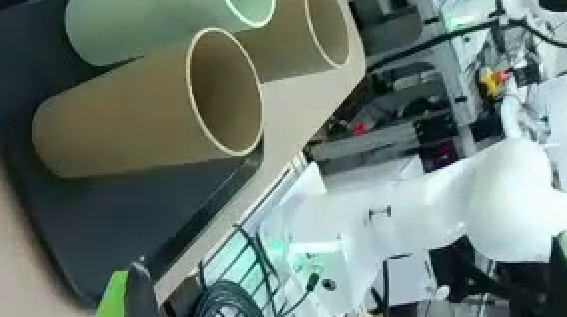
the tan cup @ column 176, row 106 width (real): 7.2 cm.
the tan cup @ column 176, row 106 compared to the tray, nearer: The tan cup.
